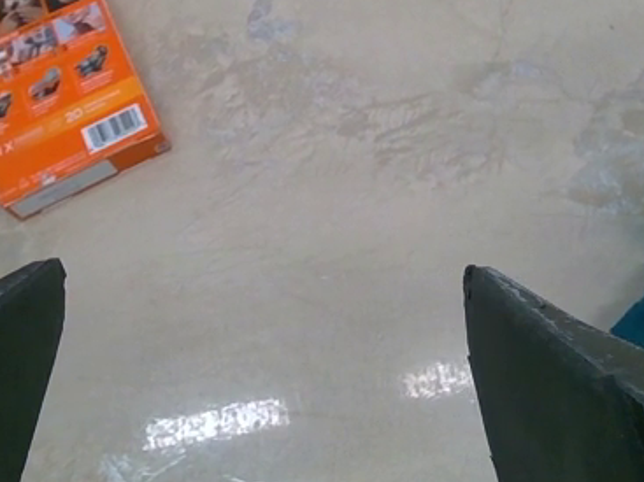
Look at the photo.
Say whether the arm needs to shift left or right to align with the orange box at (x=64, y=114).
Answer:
The answer is left.
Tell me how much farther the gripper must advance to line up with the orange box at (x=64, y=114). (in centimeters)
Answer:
20.6 centimeters along the approach axis.
